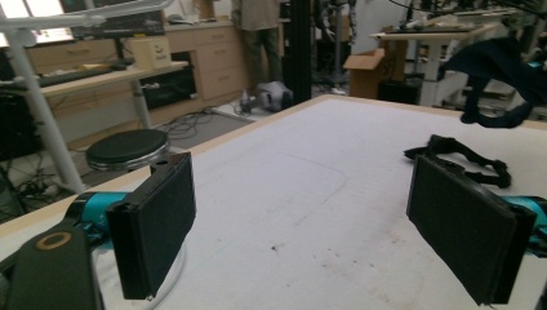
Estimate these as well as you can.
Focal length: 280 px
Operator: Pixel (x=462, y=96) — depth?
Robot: ~101.9 inches
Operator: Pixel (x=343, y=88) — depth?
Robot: ~130.5 inches
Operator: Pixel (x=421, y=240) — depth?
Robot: ~10.3 inches
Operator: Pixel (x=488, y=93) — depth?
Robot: ~108.9 inches
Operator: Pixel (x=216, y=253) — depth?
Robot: ~10.4 inches
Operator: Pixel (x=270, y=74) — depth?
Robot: ~115.4 inches
